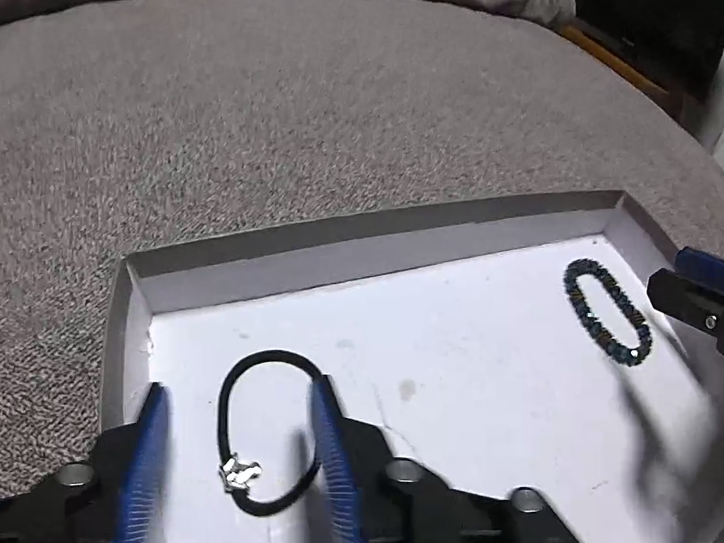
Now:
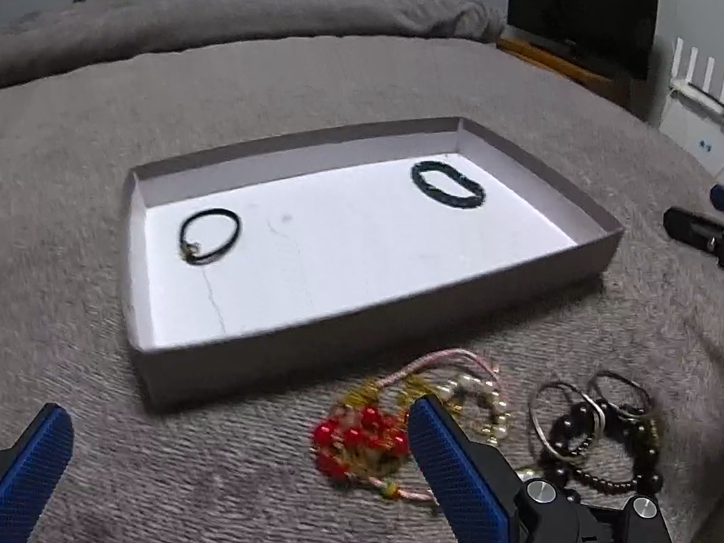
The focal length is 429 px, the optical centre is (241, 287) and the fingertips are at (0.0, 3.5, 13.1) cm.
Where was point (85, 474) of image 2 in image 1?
out of view
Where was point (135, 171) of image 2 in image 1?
[131, 260]
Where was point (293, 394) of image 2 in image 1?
out of view
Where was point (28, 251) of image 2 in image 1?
out of view
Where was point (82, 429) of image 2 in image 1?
out of view
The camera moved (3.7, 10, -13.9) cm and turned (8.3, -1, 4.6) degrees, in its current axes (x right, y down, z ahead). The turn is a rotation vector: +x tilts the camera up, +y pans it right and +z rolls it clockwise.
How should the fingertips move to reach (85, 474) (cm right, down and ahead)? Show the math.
Match in image 1: out of view, so can't triangulate
Depth ≈ 14.9 cm
Right of the camera ≈ -6.2 cm
Down from the camera ≈ 7.4 cm
Offset = (right, down, depth) − fingertips = (-6.2, 7.4, 14.9) − (0.0, 3.5, 13.1) = (-6.2, 3.9, 1.8) cm
Would closing now pinch that exact spot? no
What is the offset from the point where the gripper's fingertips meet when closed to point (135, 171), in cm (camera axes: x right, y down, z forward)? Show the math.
Match in image 1: (131, 260)
Lens distortion: small
Without the rotation = (131, 260) rotated by (-8.3, 1, -4.6) degrees = (139, 331)
Parallax in y = 331 − 171 = 160 px
Pixels from centre = 331 − 287 = 44 px
Depth = (focal length × move down − pixels from centre × move ahead) ÷ parallax = (429 × 10 − 44 × (-13.9)) ÷ 160 = (4290 − (-611.6)) ÷ 160 = 4901.6 ÷ 160 = 30.6 cm
Right of the camera ≈ -8.0 cm
Down from the camera ≈ -8.7 cm
Offset = (right, down, depth) − fingertips = (-8.0, -8.7, 30.6) − (0.0, 3.5, 13.1) = (-8.0, -12.2, 17.5) cm
Would closing now pinch that exact spot? no
